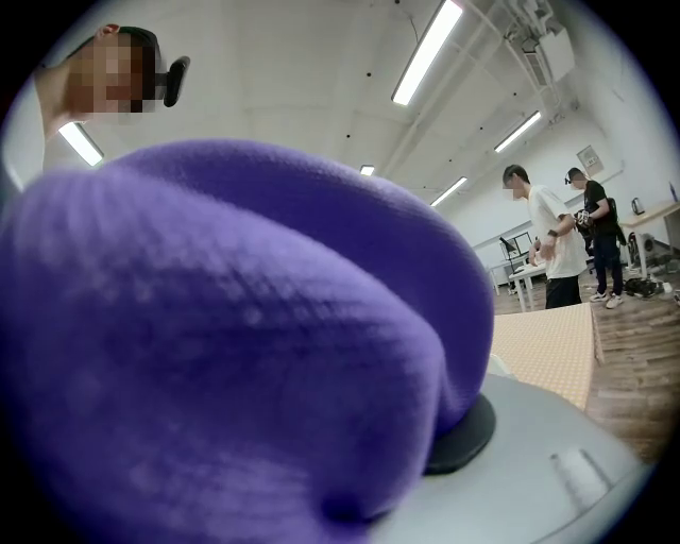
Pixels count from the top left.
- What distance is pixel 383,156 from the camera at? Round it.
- 2.7m.
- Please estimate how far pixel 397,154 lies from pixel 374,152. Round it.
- 0.5m.
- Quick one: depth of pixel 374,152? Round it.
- 2.6m.
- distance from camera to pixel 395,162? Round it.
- 2.7m.
